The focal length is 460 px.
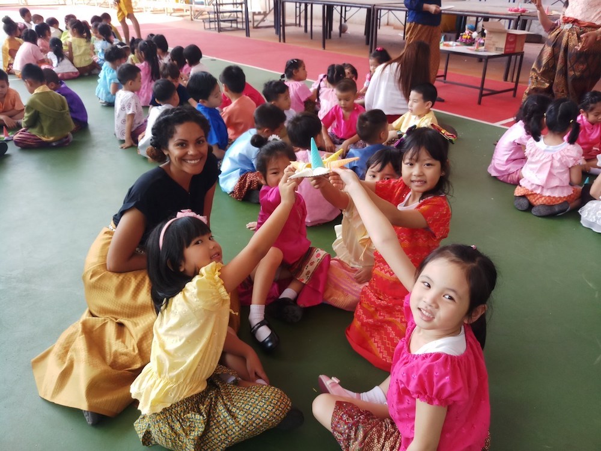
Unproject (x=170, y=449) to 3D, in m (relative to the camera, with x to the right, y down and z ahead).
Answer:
(-0.44, 0.75, 1.54)

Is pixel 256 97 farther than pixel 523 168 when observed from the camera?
Yes

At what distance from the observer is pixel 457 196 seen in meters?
3.35

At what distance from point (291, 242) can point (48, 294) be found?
4.21ft

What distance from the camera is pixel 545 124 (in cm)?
326

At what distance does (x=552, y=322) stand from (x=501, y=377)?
49 centimetres

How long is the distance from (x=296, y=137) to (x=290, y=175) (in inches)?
54.5

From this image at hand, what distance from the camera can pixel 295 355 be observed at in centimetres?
196

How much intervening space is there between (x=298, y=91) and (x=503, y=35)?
8.88 ft

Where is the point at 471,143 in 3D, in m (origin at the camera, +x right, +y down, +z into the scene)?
(1.61, -0.77, 4.32)

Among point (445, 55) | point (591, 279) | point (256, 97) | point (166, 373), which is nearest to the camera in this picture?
point (166, 373)

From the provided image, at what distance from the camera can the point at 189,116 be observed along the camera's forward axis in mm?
1981

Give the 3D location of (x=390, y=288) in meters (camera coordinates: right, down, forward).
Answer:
(0.37, 0.26, 1.89)

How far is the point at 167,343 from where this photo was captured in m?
1.46

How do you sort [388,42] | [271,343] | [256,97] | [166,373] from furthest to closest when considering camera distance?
1. [388,42]
2. [256,97]
3. [271,343]
4. [166,373]

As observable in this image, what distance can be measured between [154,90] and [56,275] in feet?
7.00

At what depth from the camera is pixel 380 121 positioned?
3111 mm

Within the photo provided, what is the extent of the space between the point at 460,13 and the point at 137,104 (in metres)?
4.37

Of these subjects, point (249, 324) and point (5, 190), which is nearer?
point (249, 324)

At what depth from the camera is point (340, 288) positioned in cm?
223

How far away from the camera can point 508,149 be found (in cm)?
349

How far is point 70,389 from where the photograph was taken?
5.60ft

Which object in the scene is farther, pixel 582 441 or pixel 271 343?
pixel 271 343
